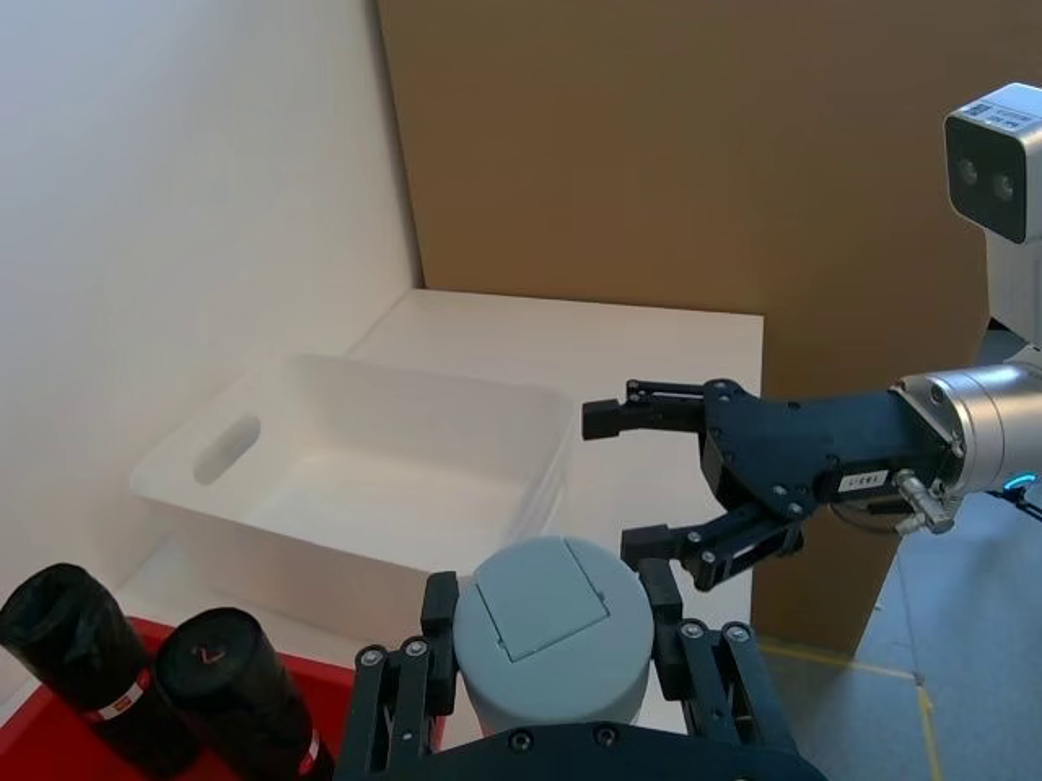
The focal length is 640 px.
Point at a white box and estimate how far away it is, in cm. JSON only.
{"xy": [337, 480], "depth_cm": 60.6}
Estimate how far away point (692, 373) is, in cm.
71.7
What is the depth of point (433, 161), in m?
0.82
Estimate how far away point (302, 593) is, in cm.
44.5
